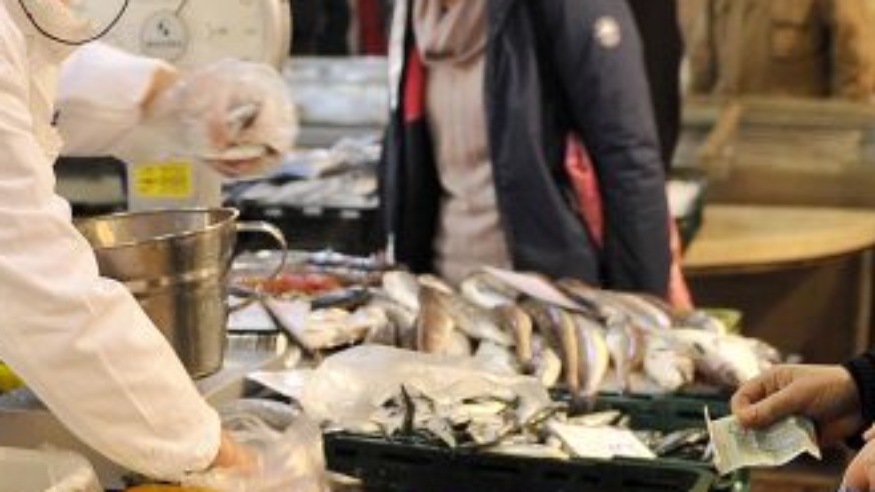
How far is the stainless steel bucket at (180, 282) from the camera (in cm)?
285.4
